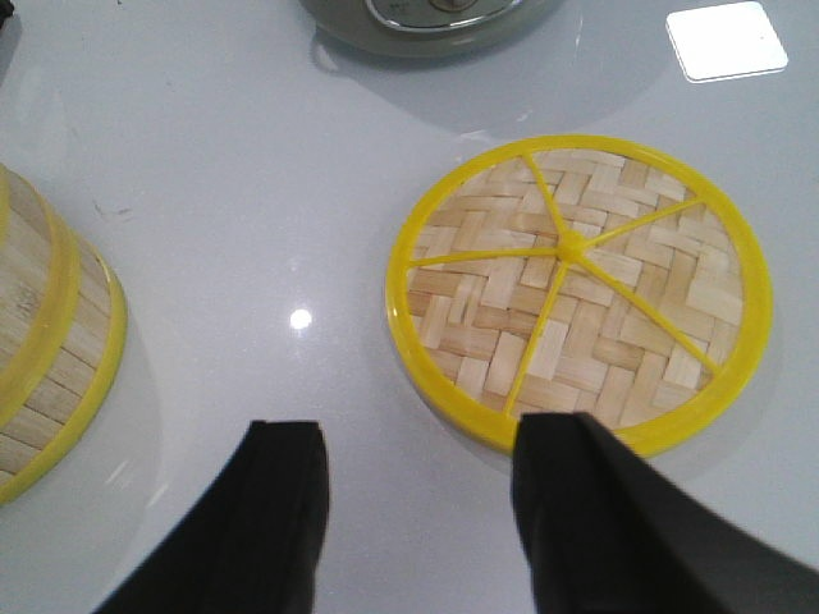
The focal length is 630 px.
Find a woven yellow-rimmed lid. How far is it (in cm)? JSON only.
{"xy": [572, 274], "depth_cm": 35.5}
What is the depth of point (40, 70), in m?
0.576
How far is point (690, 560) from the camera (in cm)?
7.1
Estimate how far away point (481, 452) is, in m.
0.352
